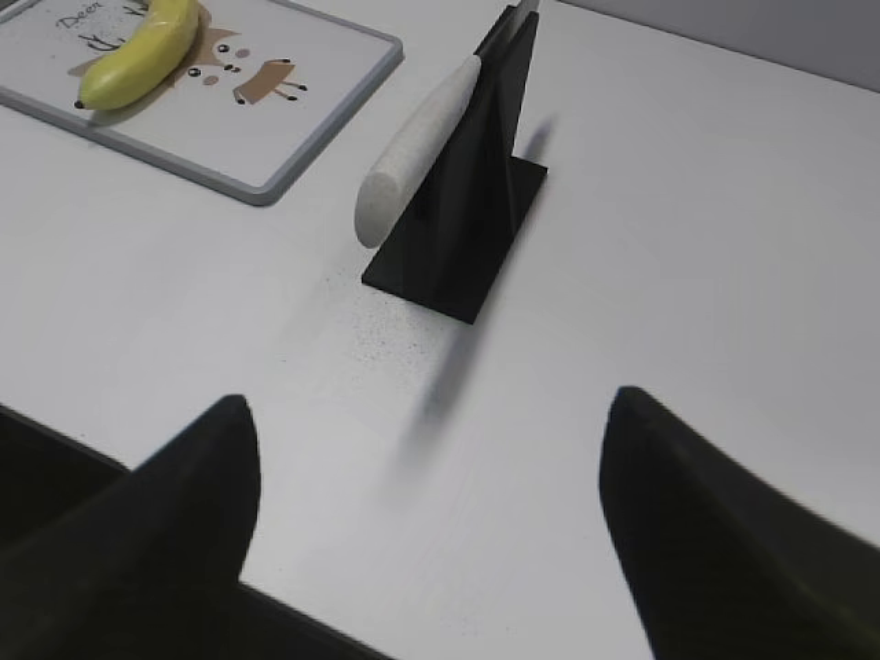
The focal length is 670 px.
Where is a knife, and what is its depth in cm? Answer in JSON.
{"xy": [389, 186], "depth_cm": 27.5}
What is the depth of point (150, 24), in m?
0.521
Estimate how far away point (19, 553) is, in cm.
7.2
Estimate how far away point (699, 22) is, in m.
0.613
